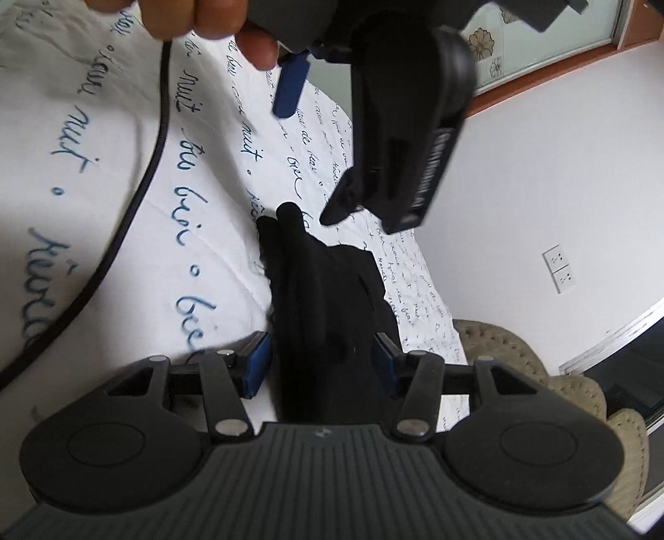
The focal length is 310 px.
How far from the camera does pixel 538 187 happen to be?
3.566ft

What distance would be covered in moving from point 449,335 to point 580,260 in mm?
903

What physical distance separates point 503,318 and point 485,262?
0.243 metres

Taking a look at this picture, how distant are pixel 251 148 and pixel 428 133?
0.129 metres

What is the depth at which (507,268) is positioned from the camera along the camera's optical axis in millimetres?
1117

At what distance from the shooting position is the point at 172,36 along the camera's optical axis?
0.280 ft

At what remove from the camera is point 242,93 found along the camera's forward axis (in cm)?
21.1

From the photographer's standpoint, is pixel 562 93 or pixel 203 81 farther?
pixel 562 93

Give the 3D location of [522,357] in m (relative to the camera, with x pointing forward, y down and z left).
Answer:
(0.982, 0.337, -0.742)

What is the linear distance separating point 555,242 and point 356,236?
3.800 ft

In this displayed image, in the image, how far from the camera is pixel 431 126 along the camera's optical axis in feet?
0.329

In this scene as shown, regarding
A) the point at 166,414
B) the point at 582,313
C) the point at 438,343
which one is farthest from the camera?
the point at 582,313

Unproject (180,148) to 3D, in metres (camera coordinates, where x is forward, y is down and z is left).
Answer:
(0.126, -0.057, 0.069)

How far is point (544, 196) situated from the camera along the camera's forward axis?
107.4 cm

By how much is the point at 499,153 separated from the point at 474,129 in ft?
0.545

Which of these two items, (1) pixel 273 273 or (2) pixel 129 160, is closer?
(2) pixel 129 160

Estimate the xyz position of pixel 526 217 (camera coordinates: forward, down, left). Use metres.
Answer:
(1.103, -0.219, -0.839)

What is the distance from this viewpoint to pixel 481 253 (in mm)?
1173

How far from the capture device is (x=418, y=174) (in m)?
0.120

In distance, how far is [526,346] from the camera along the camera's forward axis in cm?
101.1

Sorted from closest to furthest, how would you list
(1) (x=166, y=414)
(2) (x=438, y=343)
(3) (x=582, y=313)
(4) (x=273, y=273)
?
(1) (x=166, y=414)
(4) (x=273, y=273)
(2) (x=438, y=343)
(3) (x=582, y=313)

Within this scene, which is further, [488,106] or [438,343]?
[488,106]

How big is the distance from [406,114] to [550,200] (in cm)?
135.2
